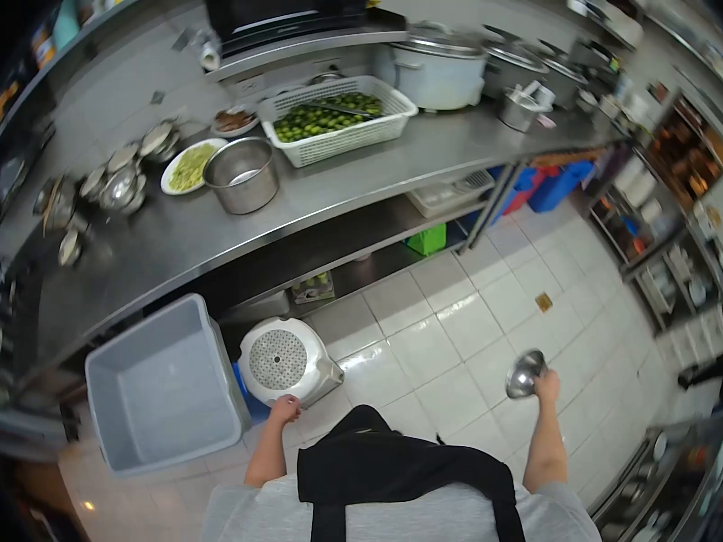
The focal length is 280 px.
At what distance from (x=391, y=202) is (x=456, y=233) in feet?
1.592

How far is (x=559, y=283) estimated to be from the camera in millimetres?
1440

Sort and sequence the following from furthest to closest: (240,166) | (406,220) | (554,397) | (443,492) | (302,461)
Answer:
(406,220) > (240,166) > (554,397) > (302,461) > (443,492)

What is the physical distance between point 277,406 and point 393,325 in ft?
2.950

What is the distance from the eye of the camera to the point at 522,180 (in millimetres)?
1099

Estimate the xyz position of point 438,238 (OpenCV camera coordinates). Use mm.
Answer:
(383, -166, 1352)

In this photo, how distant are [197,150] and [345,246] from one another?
0.652 meters

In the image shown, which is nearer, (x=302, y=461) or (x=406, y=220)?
(x=302, y=461)

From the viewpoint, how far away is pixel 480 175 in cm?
111.3

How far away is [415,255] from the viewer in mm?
1377

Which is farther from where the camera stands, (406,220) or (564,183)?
(564,183)

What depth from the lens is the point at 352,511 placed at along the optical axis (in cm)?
17.0

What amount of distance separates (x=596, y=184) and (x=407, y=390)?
187.3 centimetres

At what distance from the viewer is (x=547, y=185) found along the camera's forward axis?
1.402 meters

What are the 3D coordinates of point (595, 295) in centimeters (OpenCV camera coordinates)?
(153.2, 14.8, 134.3)

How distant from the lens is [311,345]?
0.908 m

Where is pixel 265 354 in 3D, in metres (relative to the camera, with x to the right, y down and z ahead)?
(-0.338, 0.287, 0.898)

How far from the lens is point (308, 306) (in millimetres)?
1276

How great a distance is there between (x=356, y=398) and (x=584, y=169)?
1936 millimetres

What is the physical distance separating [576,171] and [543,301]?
0.873 m

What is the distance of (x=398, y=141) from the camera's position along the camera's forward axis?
0.831m

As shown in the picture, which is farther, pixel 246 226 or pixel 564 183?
pixel 564 183

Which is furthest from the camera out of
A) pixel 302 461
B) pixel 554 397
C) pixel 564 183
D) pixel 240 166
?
pixel 564 183
